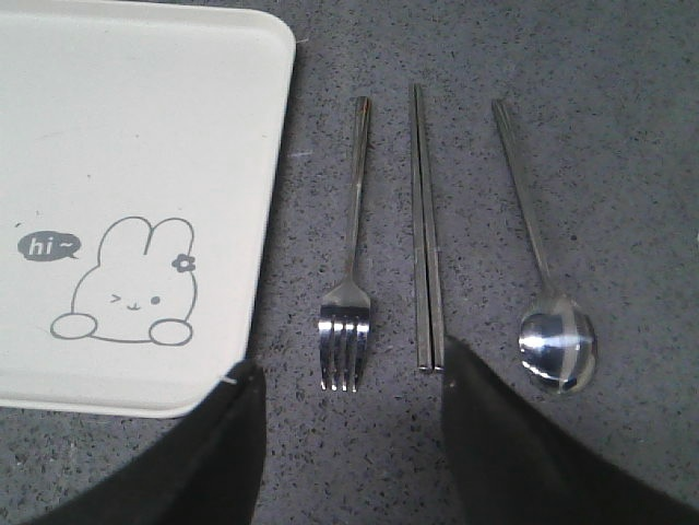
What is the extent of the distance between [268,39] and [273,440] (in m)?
0.25

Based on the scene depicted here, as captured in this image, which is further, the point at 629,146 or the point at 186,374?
the point at 629,146

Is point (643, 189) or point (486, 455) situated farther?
point (643, 189)

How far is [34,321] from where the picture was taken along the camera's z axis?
0.856 ft

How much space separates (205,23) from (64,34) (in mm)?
92

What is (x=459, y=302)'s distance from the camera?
0.27 metres

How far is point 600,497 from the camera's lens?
65 mm

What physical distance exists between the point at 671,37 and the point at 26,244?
0.43 meters

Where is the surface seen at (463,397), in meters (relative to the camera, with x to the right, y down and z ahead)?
(0.021, 0.027, 0.098)

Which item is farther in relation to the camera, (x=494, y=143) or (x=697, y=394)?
(x=494, y=143)

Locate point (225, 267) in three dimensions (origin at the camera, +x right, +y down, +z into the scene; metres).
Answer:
(-0.062, 0.009, 0.277)

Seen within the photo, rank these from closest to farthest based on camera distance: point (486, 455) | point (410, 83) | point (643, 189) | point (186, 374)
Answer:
1. point (486, 455)
2. point (186, 374)
3. point (643, 189)
4. point (410, 83)

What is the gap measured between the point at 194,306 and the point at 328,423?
0.284ft

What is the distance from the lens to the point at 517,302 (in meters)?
0.27

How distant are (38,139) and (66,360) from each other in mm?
140

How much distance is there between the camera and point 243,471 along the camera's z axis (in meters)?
0.09

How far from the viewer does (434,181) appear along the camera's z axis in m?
0.31

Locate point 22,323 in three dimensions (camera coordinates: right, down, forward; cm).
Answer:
(-15.5, 3.5, 26.0)

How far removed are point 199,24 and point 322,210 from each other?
16.8 centimetres

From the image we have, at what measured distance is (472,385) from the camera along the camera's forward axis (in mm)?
96

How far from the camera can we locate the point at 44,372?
24.9 cm

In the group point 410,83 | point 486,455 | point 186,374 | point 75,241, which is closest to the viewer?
point 486,455

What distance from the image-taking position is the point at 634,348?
0.861ft
